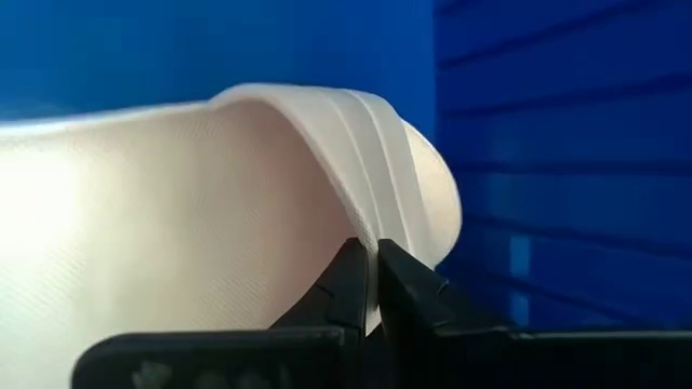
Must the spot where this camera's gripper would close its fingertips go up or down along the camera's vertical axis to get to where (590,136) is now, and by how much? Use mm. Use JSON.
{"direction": "up", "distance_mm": 43}

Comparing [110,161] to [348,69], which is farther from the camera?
[348,69]

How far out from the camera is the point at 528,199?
0.18 m

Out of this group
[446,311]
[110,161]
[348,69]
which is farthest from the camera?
[348,69]

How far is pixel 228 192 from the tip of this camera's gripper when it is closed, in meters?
0.07

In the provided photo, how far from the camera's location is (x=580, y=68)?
15.0cm

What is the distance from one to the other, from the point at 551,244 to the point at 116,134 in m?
0.20

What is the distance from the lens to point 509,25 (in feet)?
0.57

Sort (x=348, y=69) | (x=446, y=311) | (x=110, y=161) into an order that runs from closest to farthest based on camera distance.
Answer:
(x=446, y=311) < (x=110, y=161) < (x=348, y=69)

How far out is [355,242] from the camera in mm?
102

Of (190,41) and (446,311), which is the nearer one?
(446,311)

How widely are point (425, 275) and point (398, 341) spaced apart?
1.7 centimetres

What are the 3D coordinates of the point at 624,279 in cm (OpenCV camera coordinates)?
(11.6, 3.6, 14.5)

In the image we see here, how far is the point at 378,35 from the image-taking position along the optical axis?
20.4cm

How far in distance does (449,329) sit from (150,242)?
0.12 m

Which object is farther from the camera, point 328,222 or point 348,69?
point 348,69

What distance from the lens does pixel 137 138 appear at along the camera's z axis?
134 mm

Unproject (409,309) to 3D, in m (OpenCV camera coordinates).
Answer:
(0.013, 0.023, 0.071)

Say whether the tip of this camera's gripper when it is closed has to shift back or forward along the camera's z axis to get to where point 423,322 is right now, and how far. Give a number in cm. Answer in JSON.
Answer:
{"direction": "back", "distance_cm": 4.6}

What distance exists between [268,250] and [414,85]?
0.450 ft

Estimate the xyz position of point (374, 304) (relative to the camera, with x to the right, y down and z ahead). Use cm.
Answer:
(0.9, 3.1, 9.9)

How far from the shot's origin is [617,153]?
142 millimetres

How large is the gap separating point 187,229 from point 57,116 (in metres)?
0.06

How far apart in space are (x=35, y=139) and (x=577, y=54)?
216 millimetres

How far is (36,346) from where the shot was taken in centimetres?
12.2

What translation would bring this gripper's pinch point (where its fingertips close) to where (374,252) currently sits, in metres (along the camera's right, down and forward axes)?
(-0.002, -0.002, -0.011)

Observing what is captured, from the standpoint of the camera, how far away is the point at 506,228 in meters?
0.19
